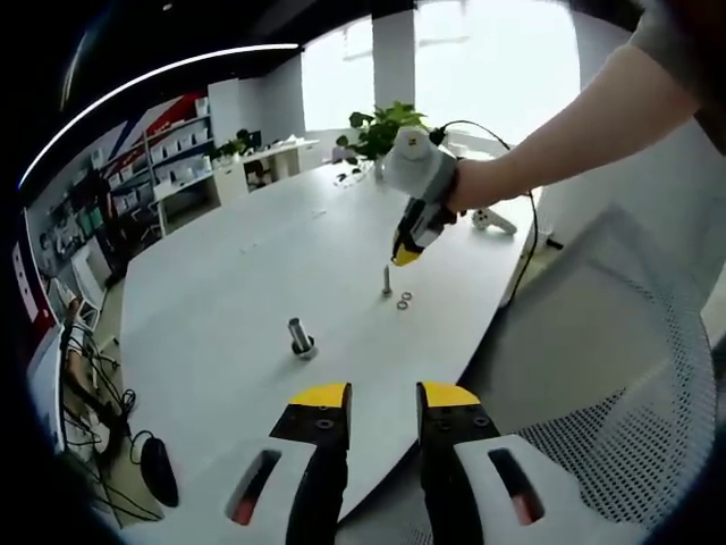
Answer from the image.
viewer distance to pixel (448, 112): 2.13 meters
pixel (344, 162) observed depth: 1.38 meters
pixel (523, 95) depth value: 1.53 meters
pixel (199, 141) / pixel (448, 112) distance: 5.00 meters
